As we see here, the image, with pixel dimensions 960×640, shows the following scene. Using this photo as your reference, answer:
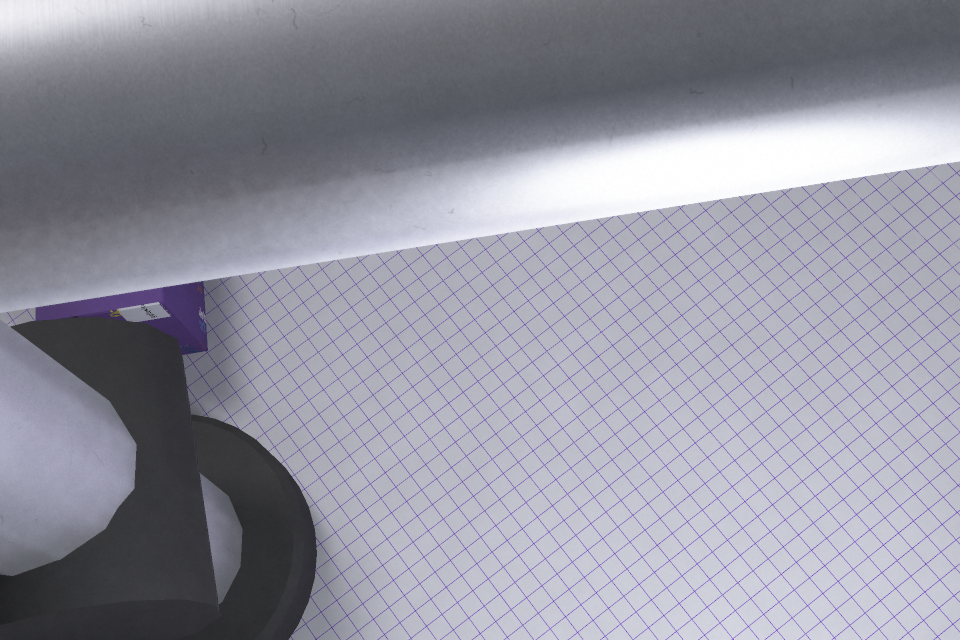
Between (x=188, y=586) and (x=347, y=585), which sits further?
(x=347, y=585)

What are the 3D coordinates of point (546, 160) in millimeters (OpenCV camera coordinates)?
(13, -32, 286)

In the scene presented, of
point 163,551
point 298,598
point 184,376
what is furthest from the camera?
point 298,598

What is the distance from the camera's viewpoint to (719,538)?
682mm

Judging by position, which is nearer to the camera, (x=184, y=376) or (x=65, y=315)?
(x=184, y=376)

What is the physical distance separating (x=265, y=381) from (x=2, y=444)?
0.302 m

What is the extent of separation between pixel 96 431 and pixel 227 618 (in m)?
0.187

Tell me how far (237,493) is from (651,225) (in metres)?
0.252

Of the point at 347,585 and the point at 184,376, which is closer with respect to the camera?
the point at 184,376

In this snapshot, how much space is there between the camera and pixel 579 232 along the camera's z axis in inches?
29.35

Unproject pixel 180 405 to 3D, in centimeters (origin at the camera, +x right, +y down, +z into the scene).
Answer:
(-12.1, 3.5, 57.6)

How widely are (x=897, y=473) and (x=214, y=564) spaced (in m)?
0.325

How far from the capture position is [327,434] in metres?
0.724

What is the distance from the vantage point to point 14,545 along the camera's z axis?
0.483 meters

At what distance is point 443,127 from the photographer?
10.98 inches

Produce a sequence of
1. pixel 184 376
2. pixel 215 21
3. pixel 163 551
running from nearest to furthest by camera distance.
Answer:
pixel 215 21 < pixel 163 551 < pixel 184 376

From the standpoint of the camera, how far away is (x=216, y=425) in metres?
0.696

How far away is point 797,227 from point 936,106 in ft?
1.460

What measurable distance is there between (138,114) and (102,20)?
0.019 meters

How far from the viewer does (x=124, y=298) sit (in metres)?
0.683

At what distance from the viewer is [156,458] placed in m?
0.548

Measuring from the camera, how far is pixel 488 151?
283 mm

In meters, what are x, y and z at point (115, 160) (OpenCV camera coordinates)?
(-0.070, -0.031, 0.274)
